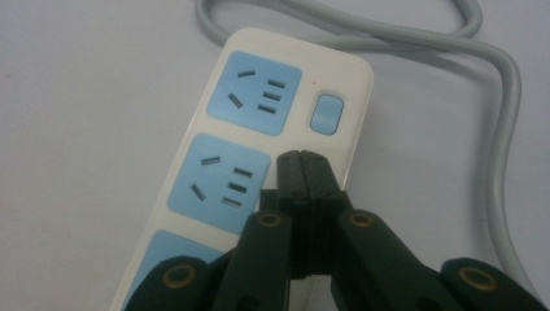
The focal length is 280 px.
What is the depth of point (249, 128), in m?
0.118
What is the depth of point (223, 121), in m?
0.119
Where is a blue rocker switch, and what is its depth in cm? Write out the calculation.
Location: (324, 113)
Edges: (315, 111), (338, 118)
Size in pixels = sqrt((338 - 315)^2 + (118 - 111)^2) = 24 px
Actual size ≈ 1.0 cm
Depth = focal length * actual size / size in pixels = 280 * 1.0 / 24 = 11.7 cm
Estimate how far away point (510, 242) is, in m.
0.120
